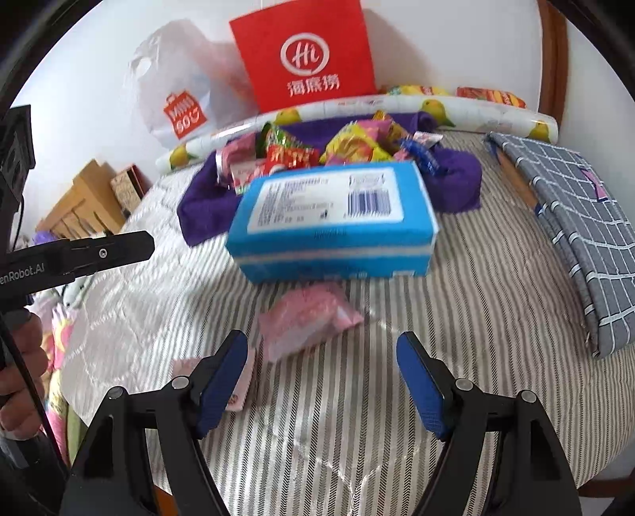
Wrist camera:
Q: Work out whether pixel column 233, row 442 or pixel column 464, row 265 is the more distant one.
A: pixel column 464, row 265
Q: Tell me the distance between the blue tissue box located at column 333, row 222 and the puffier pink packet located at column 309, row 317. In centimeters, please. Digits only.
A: 6.7
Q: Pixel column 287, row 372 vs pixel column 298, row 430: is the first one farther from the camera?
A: yes
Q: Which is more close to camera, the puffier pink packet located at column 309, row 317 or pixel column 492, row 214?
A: puffier pink packet located at column 309, row 317
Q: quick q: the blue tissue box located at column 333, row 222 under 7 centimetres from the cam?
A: no
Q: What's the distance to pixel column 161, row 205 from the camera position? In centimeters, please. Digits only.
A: 38.0
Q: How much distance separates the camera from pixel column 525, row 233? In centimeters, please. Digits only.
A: 19.3
